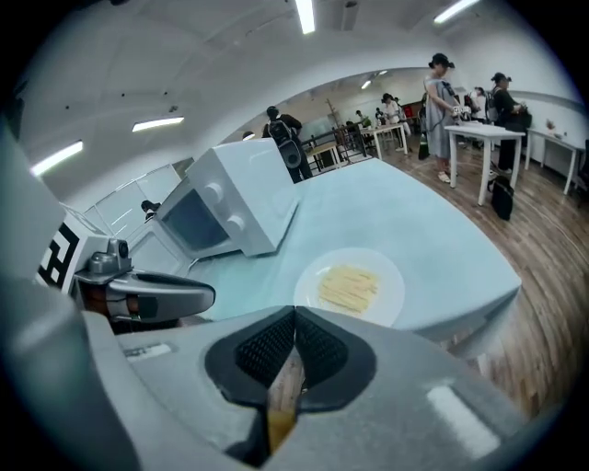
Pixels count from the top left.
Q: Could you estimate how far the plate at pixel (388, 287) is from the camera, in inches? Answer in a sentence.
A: The plate at pixel (388, 287) is at a depth of 5.8in.
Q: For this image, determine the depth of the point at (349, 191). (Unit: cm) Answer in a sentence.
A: From where the picture was taken, the point at (349, 191) is about 43.2cm away.
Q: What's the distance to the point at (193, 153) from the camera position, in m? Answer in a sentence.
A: Along the camera's viewing axis, the point at (193, 153) is 3.325m out.
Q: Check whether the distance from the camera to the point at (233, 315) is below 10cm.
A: No.
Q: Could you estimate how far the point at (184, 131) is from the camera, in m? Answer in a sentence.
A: The camera sees the point at (184, 131) at a depth of 2.821m.
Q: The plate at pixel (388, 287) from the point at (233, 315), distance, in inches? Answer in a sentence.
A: The straight-line distance between the plate at pixel (388, 287) and the point at (233, 315) is 10.1in.
